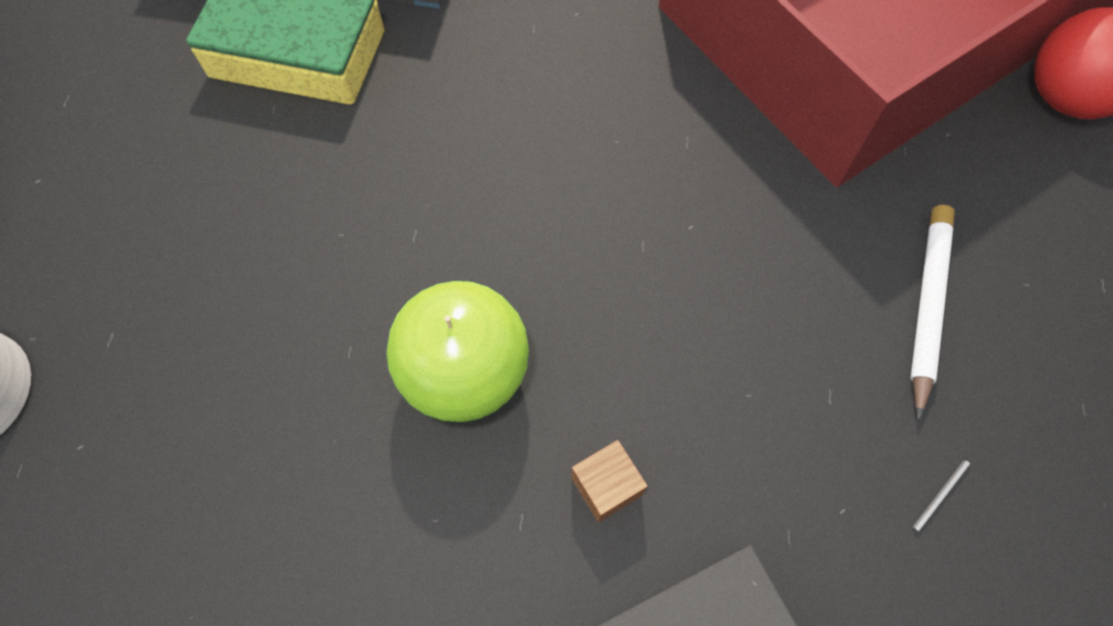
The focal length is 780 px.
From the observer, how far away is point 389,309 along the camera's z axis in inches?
17.20

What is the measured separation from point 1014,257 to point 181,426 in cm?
47.0

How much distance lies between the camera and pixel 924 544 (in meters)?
0.385

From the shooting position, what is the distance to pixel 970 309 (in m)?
0.436

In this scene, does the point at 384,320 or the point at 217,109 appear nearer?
the point at 384,320

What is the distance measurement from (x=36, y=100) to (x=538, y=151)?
321 mm

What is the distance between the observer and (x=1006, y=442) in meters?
0.405

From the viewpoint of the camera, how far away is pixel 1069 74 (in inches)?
17.78

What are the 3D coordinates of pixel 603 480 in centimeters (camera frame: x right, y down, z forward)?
(2.2, 8.0, 37.3)

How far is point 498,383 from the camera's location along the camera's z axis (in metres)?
0.369

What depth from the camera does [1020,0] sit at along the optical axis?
521 millimetres

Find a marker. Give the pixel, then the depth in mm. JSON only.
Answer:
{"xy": [932, 304], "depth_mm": 424}

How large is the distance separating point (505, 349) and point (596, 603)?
129 millimetres

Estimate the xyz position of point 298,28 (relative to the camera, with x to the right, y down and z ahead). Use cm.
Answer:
(-15.7, -17.3, 47.5)

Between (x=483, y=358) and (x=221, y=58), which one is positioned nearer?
(x=483, y=358)

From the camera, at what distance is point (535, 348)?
1.402 feet

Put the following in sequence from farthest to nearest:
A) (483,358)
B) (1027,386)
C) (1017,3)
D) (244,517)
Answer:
(1017,3) > (1027,386) > (244,517) > (483,358)

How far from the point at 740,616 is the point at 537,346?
0.168 meters
